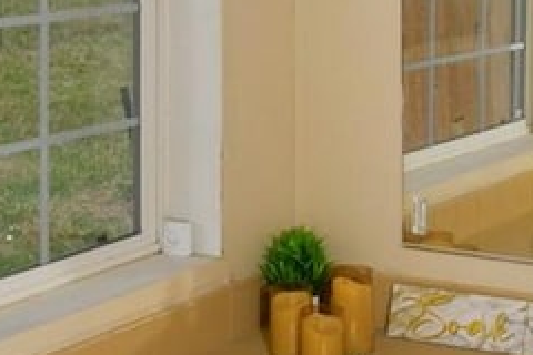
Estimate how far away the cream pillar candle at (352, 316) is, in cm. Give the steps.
Endpoints: (347, 265), (354, 354)
Actual span ≈ 17.5 cm
Span in the image = √((354 - 347)² + (354 - 265)²) = 89 px
Focal length ≈ 1670 px
Depth = focal length × actual span / span in the image = 1670 × 17.5 / 89 = 328.4 cm
